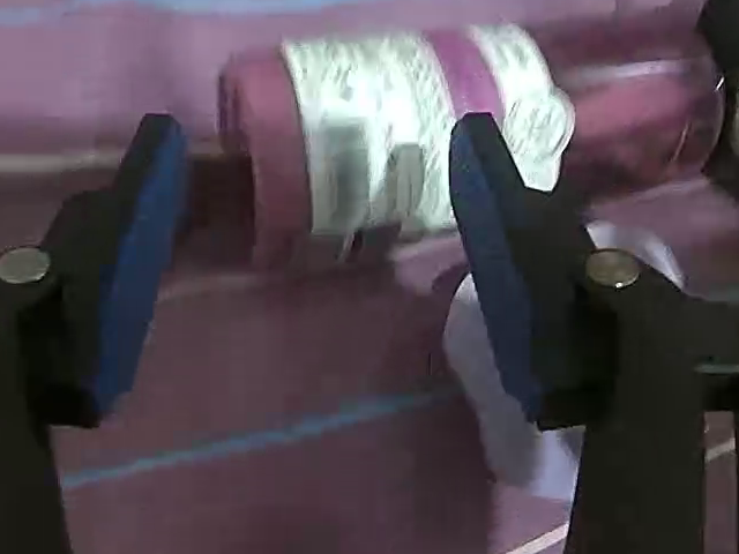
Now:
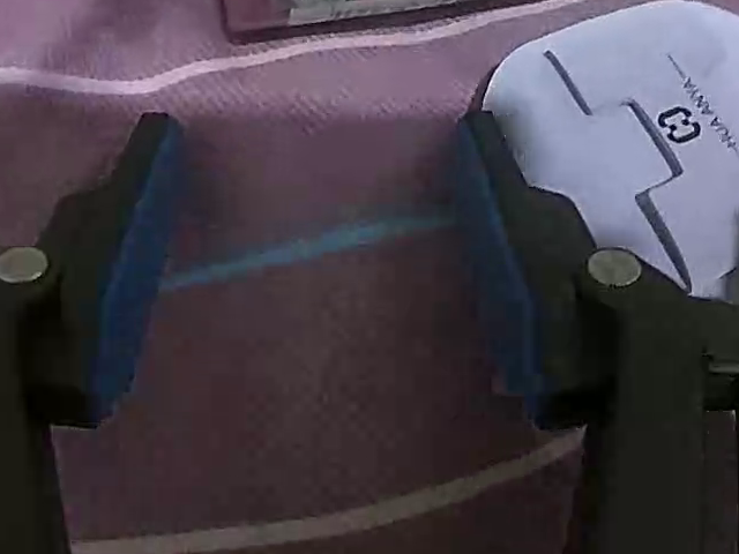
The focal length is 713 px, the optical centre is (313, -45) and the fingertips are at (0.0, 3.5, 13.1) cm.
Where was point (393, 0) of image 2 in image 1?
[385, 250]
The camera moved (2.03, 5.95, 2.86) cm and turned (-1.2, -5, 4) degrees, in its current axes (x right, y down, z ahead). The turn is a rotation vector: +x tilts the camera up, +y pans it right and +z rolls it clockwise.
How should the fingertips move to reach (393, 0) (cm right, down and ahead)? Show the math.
Same point in image 1: (385, 250)
Lens distortion: too large to triangulate
Depth by eye ≈ 12.9 cm
Right of the camera = (x - centre x) · depth / focal length = (393 - 313) · 12.9 / 713 = 1.4 cm
Down from the camera = (y - centre y) · depth / focal length = (0 - (-45)) · 12.9 / 713 = 0.8 cm
From the fingertips = (right, down, depth) - fingertips = (1.4, 0.8, 12.9) - (0.0, 3.5, 13.1) = (1.4, -2.7, -0.2) cm
Would the fingertips close on that exact spot? no
